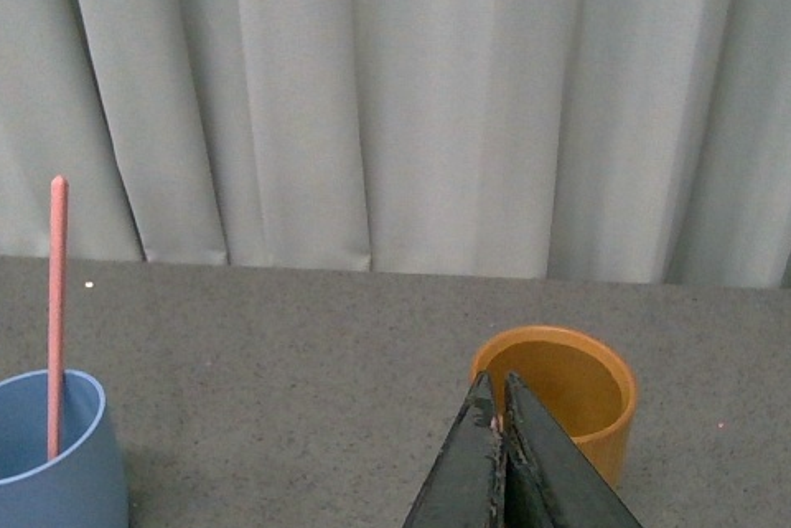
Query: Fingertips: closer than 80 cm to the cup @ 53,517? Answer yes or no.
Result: Yes.
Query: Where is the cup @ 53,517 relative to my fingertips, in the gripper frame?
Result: Left by 19.3 cm, then down by 21.1 cm, then forward by 13.4 cm.
